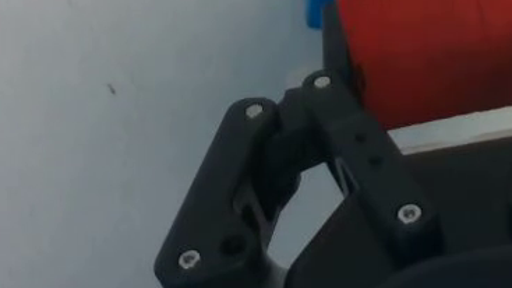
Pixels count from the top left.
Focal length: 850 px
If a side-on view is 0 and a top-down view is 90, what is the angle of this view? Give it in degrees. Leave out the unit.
53

